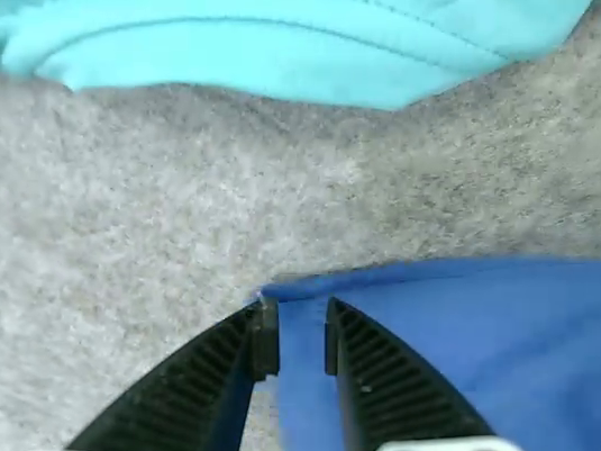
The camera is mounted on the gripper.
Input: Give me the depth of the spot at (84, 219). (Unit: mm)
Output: 168
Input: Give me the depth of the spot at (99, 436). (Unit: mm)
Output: 80
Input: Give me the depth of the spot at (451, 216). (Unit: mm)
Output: 167
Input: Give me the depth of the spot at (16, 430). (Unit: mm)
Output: 212
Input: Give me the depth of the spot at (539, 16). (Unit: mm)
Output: 106
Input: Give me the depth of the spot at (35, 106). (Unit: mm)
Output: 152
